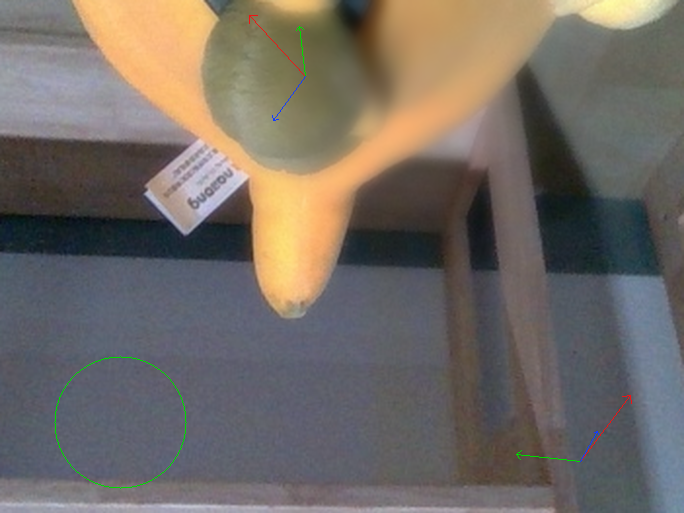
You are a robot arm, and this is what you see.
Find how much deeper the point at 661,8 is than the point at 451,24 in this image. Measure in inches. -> Estimated 2.2 inches.
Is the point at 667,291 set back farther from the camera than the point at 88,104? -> yes
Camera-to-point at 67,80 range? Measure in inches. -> That's 30.2 inches.
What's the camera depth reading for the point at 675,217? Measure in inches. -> The camera is 37.5 inches from the point at 675,217.
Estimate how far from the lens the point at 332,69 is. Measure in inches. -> I'd estimate 3.1 inches.
